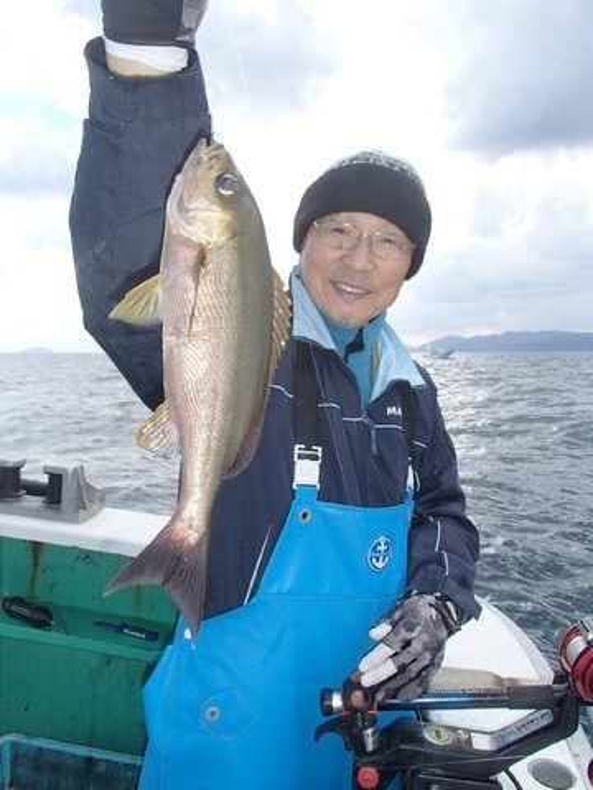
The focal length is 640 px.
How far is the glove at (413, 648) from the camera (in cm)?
77.0
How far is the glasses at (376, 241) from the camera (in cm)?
91.3
